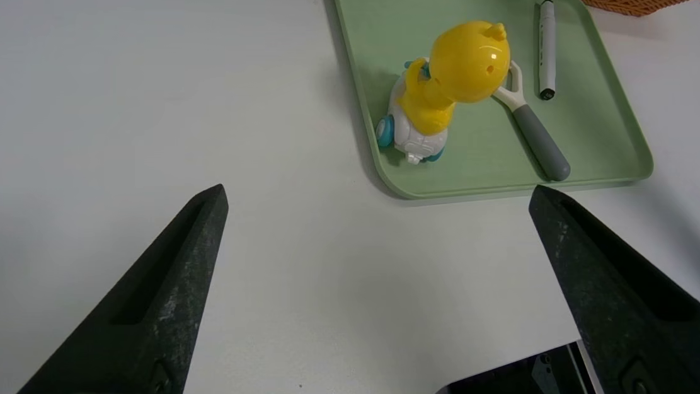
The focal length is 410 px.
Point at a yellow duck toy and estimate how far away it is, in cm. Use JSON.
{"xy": [462, 74], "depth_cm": 26.5}
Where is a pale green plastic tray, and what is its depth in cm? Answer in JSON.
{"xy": [397, 16], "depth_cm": 40.6}
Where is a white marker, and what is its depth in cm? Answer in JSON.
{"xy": [549, 13], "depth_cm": 49.5}
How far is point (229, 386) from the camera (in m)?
0.246
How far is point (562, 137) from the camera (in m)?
0.447
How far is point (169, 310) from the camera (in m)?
0.080
